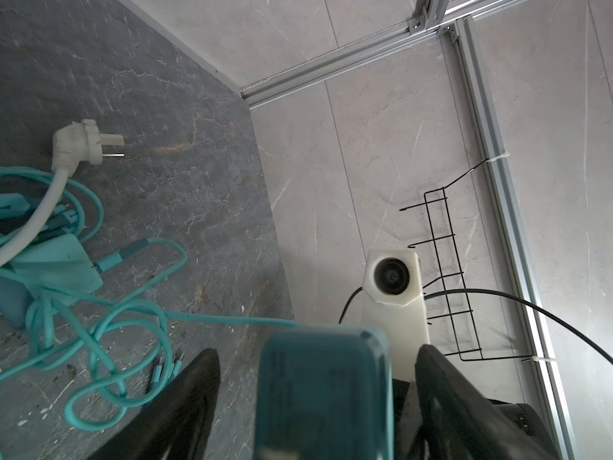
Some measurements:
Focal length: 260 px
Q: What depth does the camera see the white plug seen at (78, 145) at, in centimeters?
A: 19.3 centimeters
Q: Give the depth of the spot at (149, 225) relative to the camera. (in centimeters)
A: 28.2 centimeters
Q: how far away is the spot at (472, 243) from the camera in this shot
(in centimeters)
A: 53.9 centimeters
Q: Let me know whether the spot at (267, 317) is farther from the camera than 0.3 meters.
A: Yes
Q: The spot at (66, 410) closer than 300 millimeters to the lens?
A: Yes
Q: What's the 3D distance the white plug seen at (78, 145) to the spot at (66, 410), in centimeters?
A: 17.2 centimeters
